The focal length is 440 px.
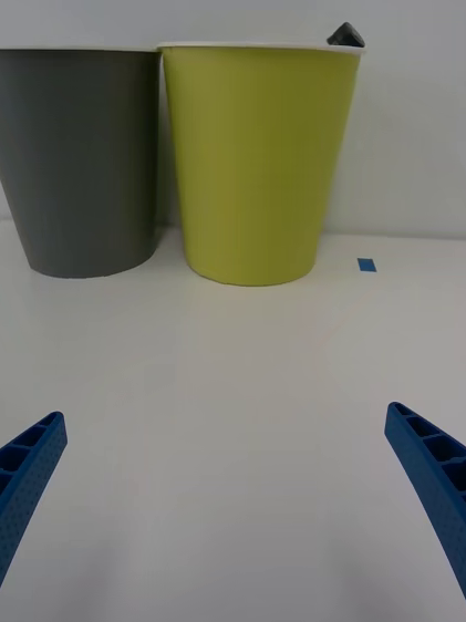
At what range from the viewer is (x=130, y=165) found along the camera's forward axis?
446 millimetres

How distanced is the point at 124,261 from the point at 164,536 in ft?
1.096

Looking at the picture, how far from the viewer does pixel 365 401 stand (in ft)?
1.047

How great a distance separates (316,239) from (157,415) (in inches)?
11.08

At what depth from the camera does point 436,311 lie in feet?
1.423

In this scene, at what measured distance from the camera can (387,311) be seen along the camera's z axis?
432 mm

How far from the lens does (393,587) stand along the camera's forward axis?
208mm

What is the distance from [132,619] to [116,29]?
1.894 ft

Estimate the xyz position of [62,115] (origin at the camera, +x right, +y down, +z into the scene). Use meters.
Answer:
(-0.156, -0.179, 0.387)

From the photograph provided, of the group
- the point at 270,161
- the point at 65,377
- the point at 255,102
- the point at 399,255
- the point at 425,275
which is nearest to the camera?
the point at 65,377

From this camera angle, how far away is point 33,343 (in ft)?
1.228

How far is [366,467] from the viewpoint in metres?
0.267

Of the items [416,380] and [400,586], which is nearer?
[400,586]

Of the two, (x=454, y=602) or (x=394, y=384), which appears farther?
(x=394, y=384)

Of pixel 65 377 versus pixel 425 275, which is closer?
pixel 65 377

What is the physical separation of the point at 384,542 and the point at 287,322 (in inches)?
8.48

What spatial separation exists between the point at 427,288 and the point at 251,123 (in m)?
0.262

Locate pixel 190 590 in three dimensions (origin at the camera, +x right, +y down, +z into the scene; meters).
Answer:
(-0.020, 0.130, 0.205)

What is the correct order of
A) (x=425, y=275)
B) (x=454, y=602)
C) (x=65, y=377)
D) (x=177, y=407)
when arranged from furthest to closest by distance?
(x=425, y=275) > (x=65, y=377) > (x=177, y=407) > (x=454, y=602)

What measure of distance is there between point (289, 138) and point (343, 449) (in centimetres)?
26.8

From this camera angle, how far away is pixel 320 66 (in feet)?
1.170

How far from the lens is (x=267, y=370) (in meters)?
0.348

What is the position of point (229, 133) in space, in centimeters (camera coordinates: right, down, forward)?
(-0.3, -16.1, 38.6)
